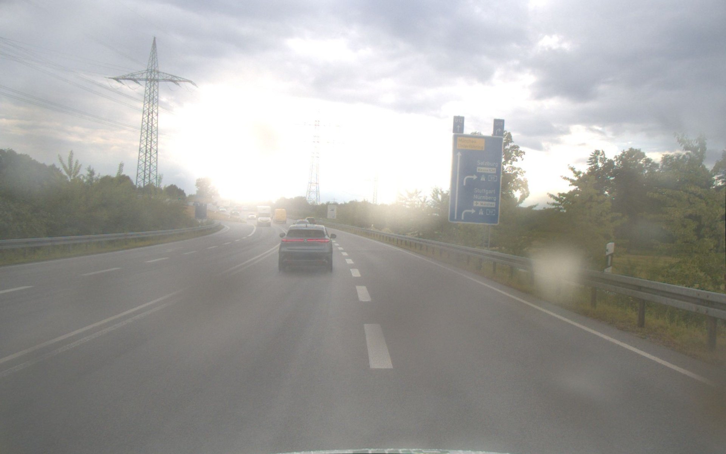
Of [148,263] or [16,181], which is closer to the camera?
[148,263]

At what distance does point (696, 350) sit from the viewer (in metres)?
7.79

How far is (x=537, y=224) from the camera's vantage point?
108ft

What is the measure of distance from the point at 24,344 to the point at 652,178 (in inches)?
699

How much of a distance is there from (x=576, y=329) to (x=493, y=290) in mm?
5445

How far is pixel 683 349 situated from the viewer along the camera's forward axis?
7.93 meters

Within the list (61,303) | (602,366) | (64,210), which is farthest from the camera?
(64,210)

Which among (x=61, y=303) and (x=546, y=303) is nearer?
(x=61, y=303)

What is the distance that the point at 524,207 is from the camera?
3298cm

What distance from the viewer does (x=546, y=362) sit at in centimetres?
708

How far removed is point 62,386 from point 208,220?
218 ft

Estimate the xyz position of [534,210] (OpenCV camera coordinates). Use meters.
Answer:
(10.64, -0.77, 39.16)

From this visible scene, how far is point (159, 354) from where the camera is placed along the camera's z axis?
23.5 feet

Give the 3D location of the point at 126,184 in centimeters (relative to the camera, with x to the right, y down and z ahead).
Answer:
(-1873, -287, 4717)

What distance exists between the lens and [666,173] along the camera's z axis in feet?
62.0

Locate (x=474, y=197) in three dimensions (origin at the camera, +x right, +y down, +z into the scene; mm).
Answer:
(5742, -1347, 33239)

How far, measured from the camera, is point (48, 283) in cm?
1513

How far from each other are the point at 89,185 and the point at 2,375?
43.1 meters

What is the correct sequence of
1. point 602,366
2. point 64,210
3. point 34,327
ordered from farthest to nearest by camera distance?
1. point 64,210
2. point 34,327
3. point 602,366

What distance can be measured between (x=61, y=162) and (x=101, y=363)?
1632 inches

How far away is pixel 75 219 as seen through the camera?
36260 millimetres

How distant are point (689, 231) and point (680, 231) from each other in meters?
0.27
